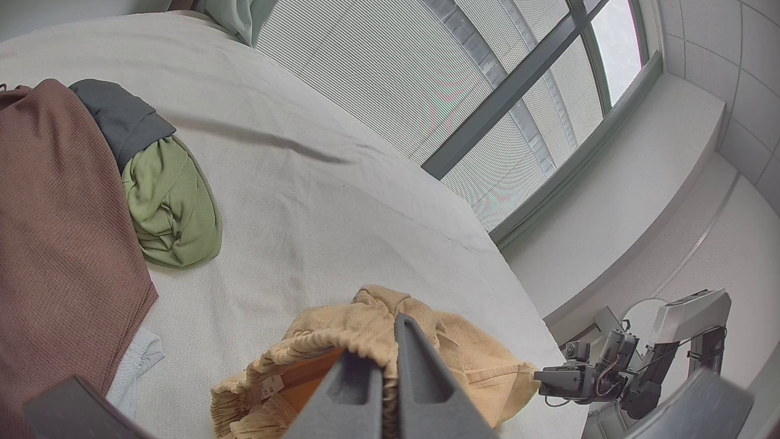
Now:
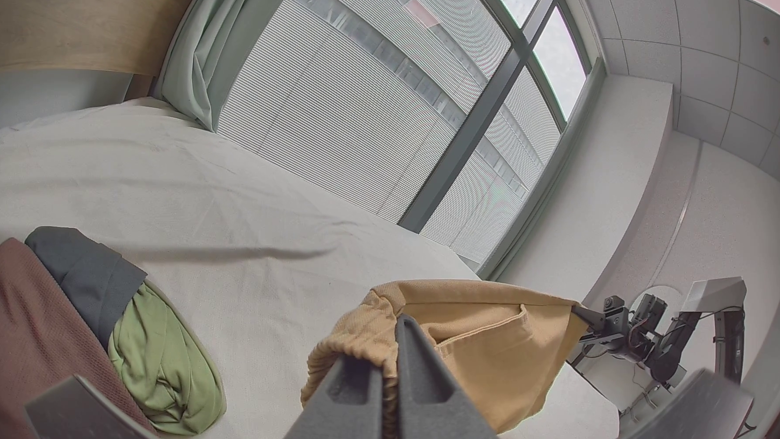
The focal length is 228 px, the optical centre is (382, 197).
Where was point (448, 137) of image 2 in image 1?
[484, 93]
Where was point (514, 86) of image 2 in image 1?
[564, 55]
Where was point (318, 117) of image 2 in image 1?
[357, 46]
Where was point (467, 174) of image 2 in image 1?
[498, 133]
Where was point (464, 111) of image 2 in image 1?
[506, 71]
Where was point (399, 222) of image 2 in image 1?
[423, 165]
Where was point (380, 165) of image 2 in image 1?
[412, 106]
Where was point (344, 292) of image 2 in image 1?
[356, 198]
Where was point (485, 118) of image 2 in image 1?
[527, 80]
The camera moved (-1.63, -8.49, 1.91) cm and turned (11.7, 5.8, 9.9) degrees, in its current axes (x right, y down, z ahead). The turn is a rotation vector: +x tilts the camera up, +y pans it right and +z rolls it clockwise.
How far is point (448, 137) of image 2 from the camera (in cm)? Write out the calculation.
Match in image 1: (484, 93)
Lens distortion: too large to triangulate
Estimated depth ≈ 146.3 cm
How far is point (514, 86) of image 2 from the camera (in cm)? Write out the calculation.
Match in image 1: (564, 55)
Lens distortion: too large to triangulate
Estimated depth ≈ 144.2 cm
